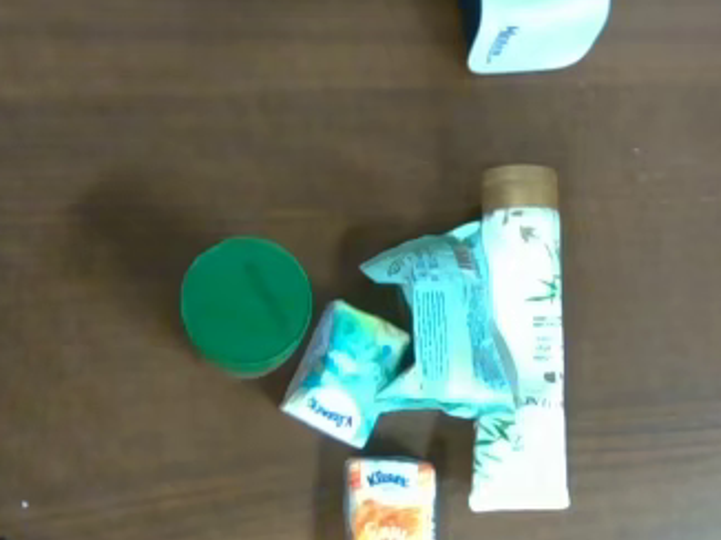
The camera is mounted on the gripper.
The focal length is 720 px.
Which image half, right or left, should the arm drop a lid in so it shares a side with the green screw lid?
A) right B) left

B) left

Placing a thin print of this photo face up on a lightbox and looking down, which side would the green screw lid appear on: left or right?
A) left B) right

A) left

